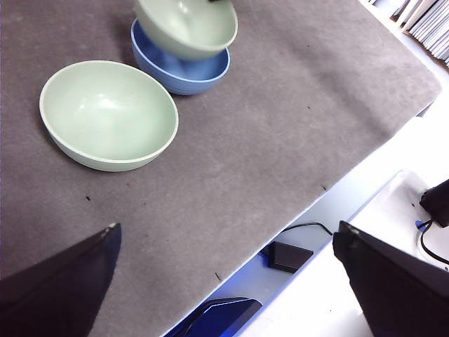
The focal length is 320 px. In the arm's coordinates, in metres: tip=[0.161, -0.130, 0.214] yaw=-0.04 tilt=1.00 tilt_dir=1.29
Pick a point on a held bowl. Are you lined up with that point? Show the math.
Held bowl: at (186, 24)
Spot straight below the gripper: (150, 320)
Error right in the picture: about -0.010 m, after correcting for the viewing angle (in raw pixels, the point is right of the landing spot)
Error up in the picture: about 0.397 m
Picture right, in the arm's axes = (cos(yaw), sin(yaw)) = (cos(-0.04), sin(-0.04)) = (0.999, -0.040)
Picture up, in the arm's axes = (-sin(yaw), cos(yaw)) = (0.040, 0.999)
Move = error right * picture right + error up * picture up = -0.010 * (0.999, -0.040) + 0.397 * (0.040, 0.999) = (0.006, 0.397) m
New position = tip + move = (0.161, -0.130) + (0.006, 0.397) = (0.167, 0.267) m
Distance to move = sqrt(0.006^2 + 0.397^2) = 0.397 m
Lined up (within 0.02 m)? 0.397 >= 0.02, so no
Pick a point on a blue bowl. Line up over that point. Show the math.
Blue bowl: at (200, 69)
Spot straight below the gripper: (150, 320)
Error right in the picture: about 0.025 m
Error up in the picture: about 0.349 m
Picture right, in the arm's axes = (cos(yaw), sin(yaw)) = (cos(-0.04), sin(-0.04)) = (0.999, -0.040)
Picture up, in the arm's axes = (-sin(yaw), cos(yaw)) = (0.040, 0.999)
Move = error right * picture right + error up * picture up = 0.025 * (0.999, -0.040) + 0.349 * (0.040, 0.999) = (0.039, 0.348) m
New position = tip + move = (0.161, -0.130) + (0.039, 0.348) = (0.200, 0.218) m
Distance to move = sqrt(0.039^2 + 0.348^2) = 0.350 m
Lined up before the move (within 0.02 m)? 0.350 >= 0.02, so no
